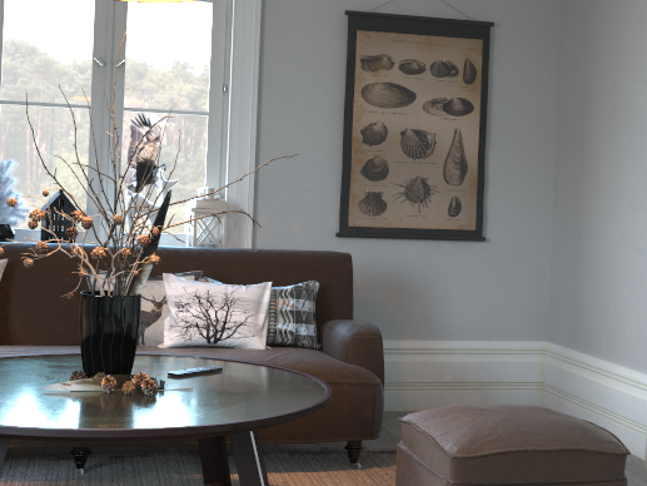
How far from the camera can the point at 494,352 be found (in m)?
5.77

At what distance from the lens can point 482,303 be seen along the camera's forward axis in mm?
5772

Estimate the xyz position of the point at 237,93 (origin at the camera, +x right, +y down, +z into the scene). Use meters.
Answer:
(-0.42, -0.74, 5.45)

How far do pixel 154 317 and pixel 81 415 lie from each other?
169 centimetres

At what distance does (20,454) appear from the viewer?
451 centimetres

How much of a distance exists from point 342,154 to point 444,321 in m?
1.01

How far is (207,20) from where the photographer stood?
215 inches

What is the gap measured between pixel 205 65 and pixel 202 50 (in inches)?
3.0

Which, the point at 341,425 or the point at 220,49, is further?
the point at 220,49

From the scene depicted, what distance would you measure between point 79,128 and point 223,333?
1.45 meters

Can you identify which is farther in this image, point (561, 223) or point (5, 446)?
point (561, 223)

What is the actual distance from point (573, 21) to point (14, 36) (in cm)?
278

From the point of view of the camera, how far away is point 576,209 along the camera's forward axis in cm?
554

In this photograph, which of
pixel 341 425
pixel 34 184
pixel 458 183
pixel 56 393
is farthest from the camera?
pixel 458 183

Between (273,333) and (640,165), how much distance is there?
179 cm

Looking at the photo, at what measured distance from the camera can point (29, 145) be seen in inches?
209

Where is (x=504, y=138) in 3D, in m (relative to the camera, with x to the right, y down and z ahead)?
(0.95, -0.55, 5.76)

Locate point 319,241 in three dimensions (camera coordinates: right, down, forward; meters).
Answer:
(-0.02, -0.01, 5.58)

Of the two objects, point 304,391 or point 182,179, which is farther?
point 182,179

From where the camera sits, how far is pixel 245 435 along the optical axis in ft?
10.1

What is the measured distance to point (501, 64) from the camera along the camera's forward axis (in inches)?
226

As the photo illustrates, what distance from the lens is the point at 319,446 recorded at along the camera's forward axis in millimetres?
4809

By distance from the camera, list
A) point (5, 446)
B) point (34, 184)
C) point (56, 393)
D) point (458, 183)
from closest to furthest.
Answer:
point (5, 446), point (56, 393), point (34, 184), point (458, 183)
